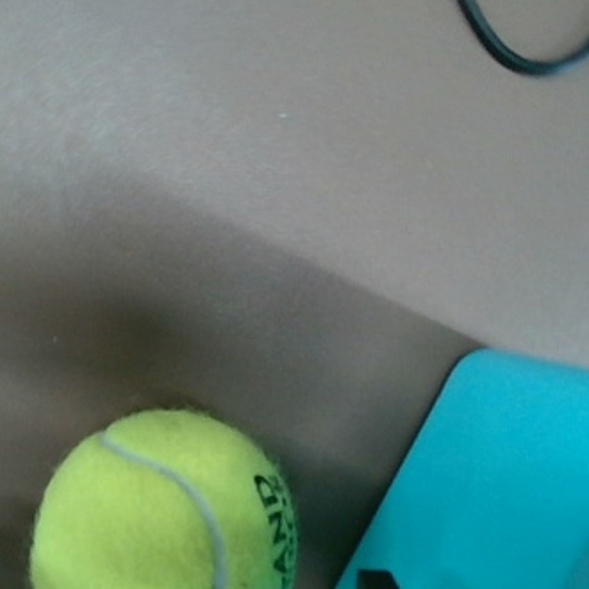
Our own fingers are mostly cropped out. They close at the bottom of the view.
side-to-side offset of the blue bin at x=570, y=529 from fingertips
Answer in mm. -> 85 right
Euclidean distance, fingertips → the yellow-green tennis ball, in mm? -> 21
